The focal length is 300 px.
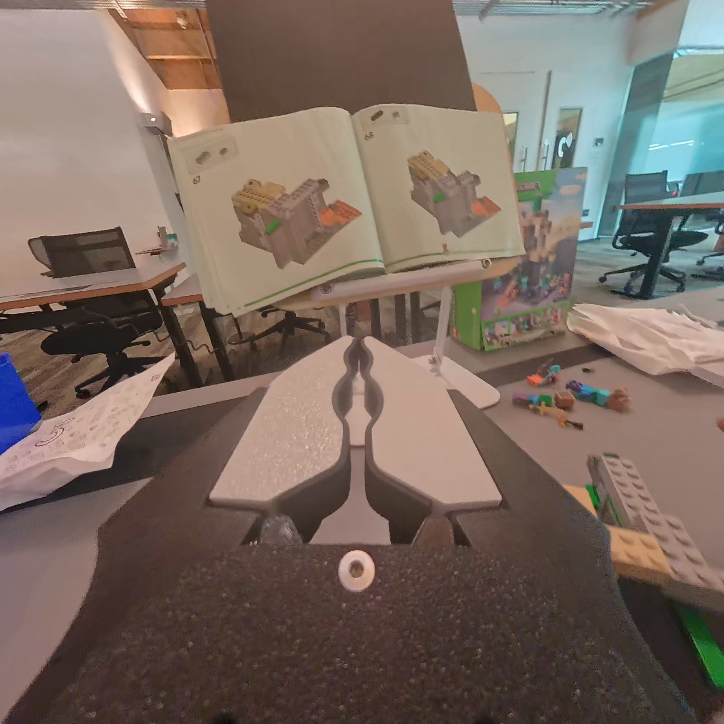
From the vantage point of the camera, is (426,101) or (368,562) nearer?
(368,562)

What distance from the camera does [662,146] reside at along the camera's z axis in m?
4.421

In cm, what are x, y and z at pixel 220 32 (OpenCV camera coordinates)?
(-14.5, -33.9, 31.2)

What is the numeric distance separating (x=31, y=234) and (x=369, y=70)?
4.981m

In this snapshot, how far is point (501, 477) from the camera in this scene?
0.069 m

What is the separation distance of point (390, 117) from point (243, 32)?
17.3 cm

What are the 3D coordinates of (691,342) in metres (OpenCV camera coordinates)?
(0.446, -0.026, 0.412)

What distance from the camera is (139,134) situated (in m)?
3.417

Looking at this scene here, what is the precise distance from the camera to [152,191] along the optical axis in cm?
359.3

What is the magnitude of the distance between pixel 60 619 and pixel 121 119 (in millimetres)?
4802

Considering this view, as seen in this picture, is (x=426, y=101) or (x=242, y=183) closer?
(x=242, y=183)

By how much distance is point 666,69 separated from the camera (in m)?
4.020

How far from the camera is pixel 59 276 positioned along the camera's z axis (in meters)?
1.996

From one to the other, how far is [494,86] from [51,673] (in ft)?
18.651

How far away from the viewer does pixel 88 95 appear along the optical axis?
314.1 centimetres

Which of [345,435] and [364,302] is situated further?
[364,302]

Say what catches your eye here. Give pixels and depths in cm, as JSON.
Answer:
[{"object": "open instruction booklet", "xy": [344, 188], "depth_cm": 30.5}]

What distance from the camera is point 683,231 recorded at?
263.8 centimetres
